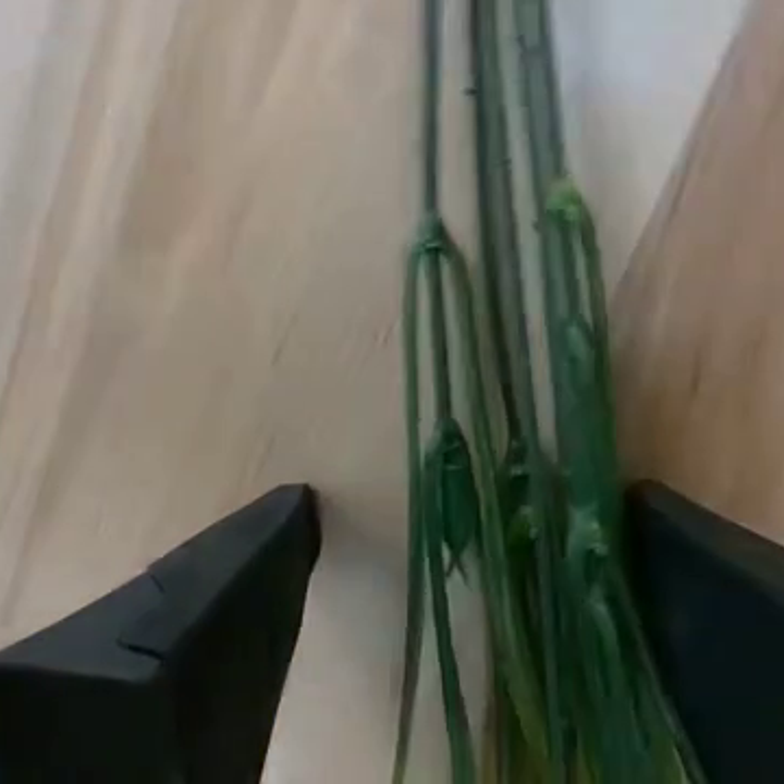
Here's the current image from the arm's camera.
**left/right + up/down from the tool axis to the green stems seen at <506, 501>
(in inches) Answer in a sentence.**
That's 0.1 in to the right and 0.4 in up.

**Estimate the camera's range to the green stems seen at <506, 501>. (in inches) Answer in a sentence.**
That's 3.8 in.

